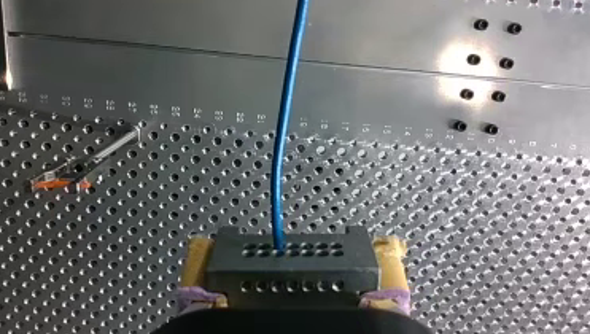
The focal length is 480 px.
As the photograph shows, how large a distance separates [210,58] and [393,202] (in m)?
0.225

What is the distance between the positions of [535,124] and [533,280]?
6.63 inches

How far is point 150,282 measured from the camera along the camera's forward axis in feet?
1.621

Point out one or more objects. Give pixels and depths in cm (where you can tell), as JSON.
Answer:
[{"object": "dark connector block", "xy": [291, 267]}, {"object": "blue cable", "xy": [283, 132]}, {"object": "orange-tipped post", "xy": [50, 183], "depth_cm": 29.8}]

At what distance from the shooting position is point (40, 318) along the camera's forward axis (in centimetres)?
50.2

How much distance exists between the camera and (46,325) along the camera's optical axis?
19.84 inches

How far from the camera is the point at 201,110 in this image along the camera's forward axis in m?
0.451

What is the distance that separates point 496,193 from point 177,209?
1.044ft

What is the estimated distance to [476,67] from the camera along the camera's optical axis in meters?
0.446

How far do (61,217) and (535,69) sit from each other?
47.5 cm

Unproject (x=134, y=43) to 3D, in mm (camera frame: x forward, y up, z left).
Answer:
(435, 111, 145)

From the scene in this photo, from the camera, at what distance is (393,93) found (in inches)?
17.74

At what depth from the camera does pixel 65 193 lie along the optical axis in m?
0.467

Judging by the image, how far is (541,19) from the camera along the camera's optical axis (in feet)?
1.427

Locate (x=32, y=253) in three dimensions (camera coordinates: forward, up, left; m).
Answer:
(0.482, -0.088, 0.266)
